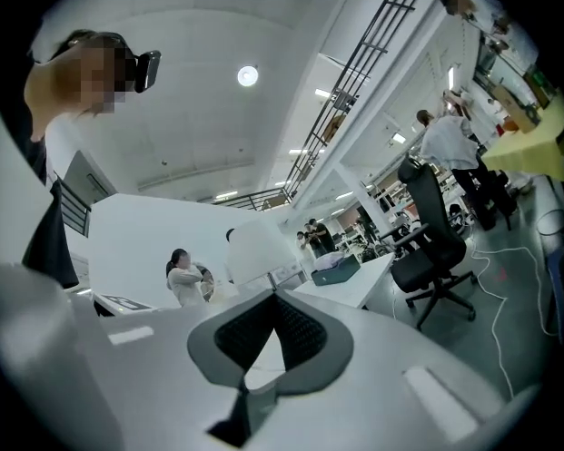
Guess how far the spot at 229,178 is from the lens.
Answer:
6.49 m
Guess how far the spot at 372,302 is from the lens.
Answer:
1.36 m
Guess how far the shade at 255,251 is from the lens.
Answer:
0.36 m
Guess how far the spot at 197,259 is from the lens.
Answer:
1.98 m
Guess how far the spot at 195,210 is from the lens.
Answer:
2.35 m
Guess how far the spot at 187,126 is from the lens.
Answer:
3.38 m
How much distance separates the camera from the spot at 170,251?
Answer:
1.86 m
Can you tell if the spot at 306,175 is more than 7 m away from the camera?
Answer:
Nope
